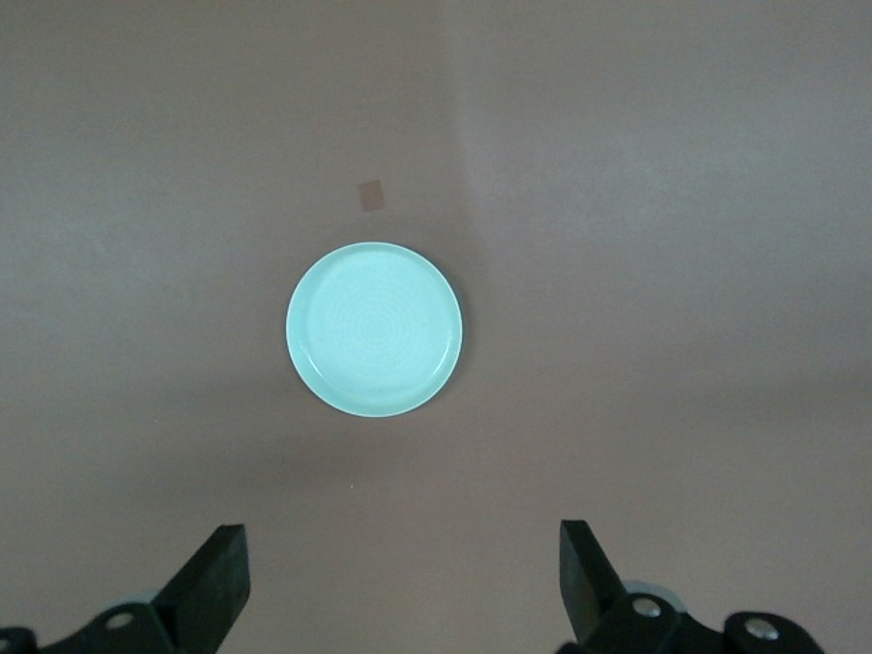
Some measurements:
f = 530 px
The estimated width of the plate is 0.184 m.
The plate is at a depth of 0.563 m.
